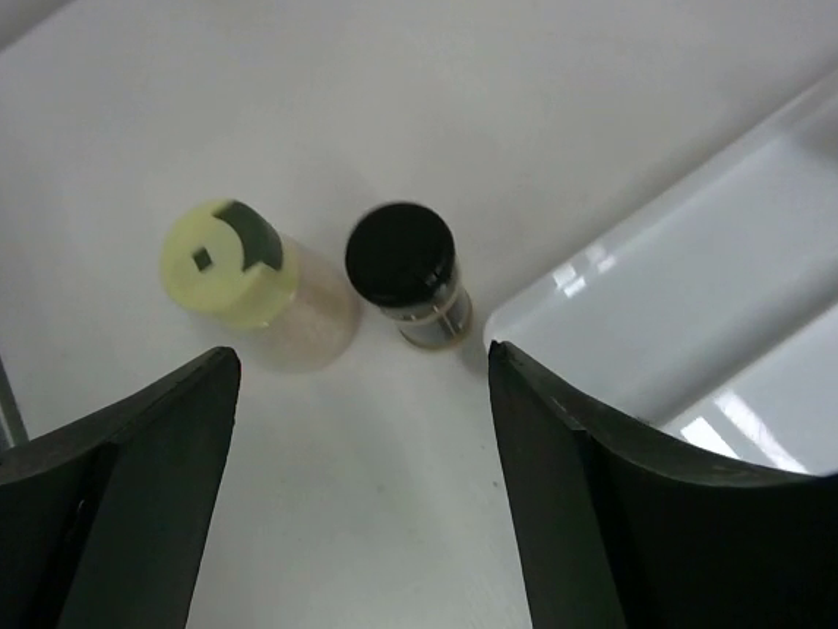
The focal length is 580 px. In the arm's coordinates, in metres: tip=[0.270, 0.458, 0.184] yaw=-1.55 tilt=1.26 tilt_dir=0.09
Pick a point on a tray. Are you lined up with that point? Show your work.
Tray: at (699, 318)
Spot straight below the gripper: (437, 430)
Gap right in the picture ≈ 0.129 m
Gap up in the picture ≈ 0.046 m
Picture right, in the arm's axes = (cos(yaw), sin(yaw)) = (cos(-1.55), sin(-1.55)) = (0.021, -1.000)
Picture up, in the arm's axes = (-sin(yaw), cos(yaw)) = (1.000, 0.021)
Move = gap right × picture right + gap up × picture up = 0.129 × (0.021, -1.000) + 0.046 × (1.000, 0.021) = (0.049, -0.128) m
Target = tip + move = (0.270, 0.458) + (0.049, -0.128) = (0.319, 0.330) m
Length of the move = √(0.049² + (-0.128)²) = 0.137 m
Lined up (within 0.02 m)? 0.137 ≥ 0.02, so no
